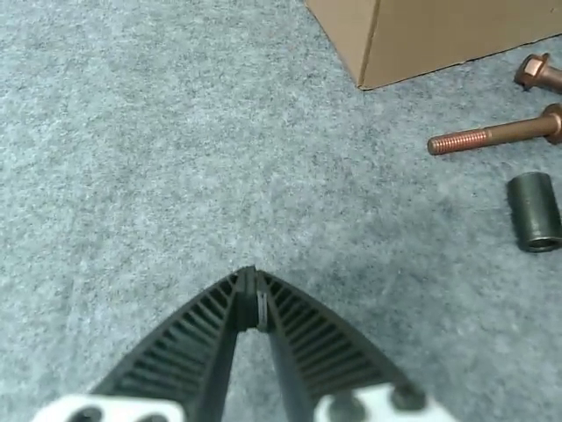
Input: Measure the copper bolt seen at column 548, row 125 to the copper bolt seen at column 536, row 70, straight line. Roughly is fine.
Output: roughly 4 cm
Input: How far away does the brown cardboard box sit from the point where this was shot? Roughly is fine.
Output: roughly 21 cm
